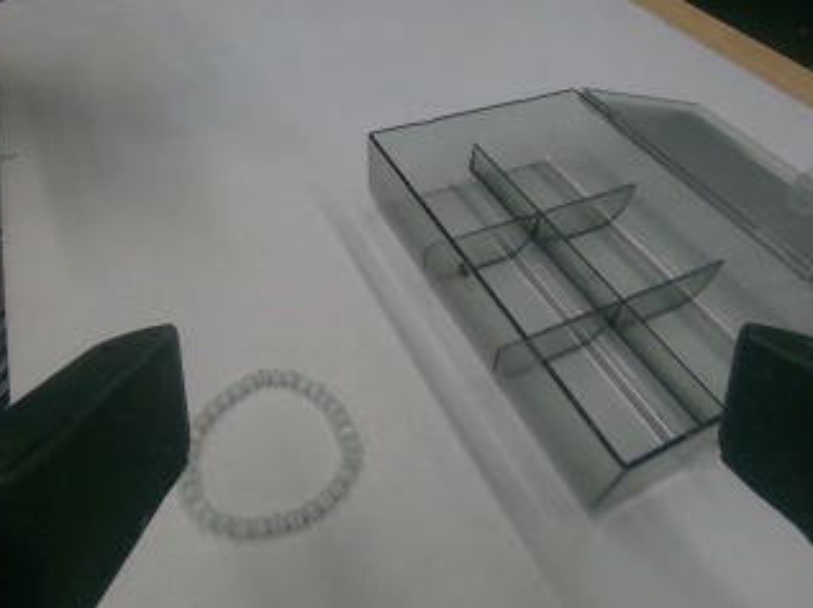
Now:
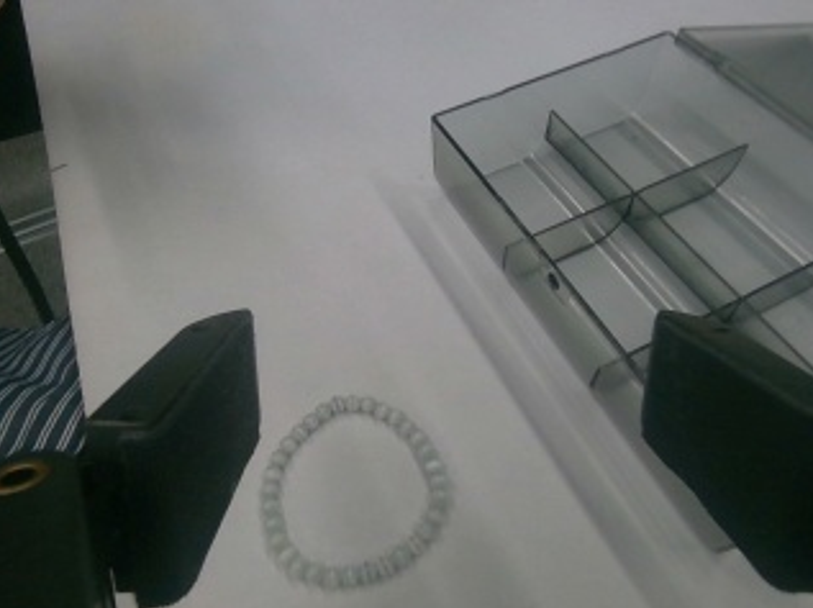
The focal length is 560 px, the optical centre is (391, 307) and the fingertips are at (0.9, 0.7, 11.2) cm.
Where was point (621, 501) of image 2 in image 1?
[515, 470]
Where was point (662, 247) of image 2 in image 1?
[566, 264]
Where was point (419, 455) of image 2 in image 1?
[335, 423]
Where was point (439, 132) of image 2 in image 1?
[376, 148]
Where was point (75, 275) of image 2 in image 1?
[13, 260]
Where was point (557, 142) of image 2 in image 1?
[480, 173]
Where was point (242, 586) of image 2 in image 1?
[153, 534]
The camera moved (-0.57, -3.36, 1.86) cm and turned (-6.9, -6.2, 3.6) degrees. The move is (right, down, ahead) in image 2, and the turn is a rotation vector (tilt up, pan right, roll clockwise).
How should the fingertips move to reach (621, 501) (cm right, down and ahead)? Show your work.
Match in image 1: (515, 470)
Lens distortion: small
Without the rotation = (515, 470) rotated by (6.9, 6.2, -3.6) degrees = (584, 393)
Parallax in y = 393 − 501 = -108 px
Pixels from centre = 393 − 307 = 86 px
Depth = (focal length × move down − pixels from centre × move ahead) / parallax = (560 × (-3.36) − 86 × 1.86) / (-108) = (-1881.6 − 159.96) / (-108) = -2041.56 / (-108) = 18.9 cm
Right of the camera = (x − centre x) × depth / focal length = (621 − 391) × 18.9 / 560 = 7.8 cm
Down from the camera = (y − centre y) × depth / focal length = (501 − 307) × 18.9 / 560 = 6.5 cm
Offset = (right, down, depth) − fingertips = (7.8, 6.5, 18.9) − (0.9, 0.7, 11.2) = (6.9, 5.8, 7.7) cm
Would the fingertips close on that exact spot? no
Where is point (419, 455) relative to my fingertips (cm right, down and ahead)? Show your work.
Match in image 1: (335, 423)
Lens distortion: small
Without the rotation = (335, 423) rotated by (6.9, 6.2, -3.6) degrees = (401, 355)
Parallax in y = 355 − 455 = -100 px
Pixels from centre = 355 − 307 = 48 px
Depth = (focal length × move down − pixels from centre × move ahead) / parallax = (560 × (-3.36) − 48 × 1.86) / (-100) = (-1881.6 − 89.28) / (-100) = -1970.88 / (-100) = 19.7 cm
Right of the camera = (x − centre x) × depth / focal length = (419 − 391) × 19.7 / 560 = 1.0 cm
Down from the camera = (y − centre y) × depth / focal length = (455 − 307) × 19.7 / 560 = 5.2 cm
Offset = (right, down, depth) − fingertips = (1.0, 5.2, 19.7) − (0.9, 0.7, 11.2) = (0.1, 4.5, 8.5) cm
Would the fingertips close on that exact spot? no
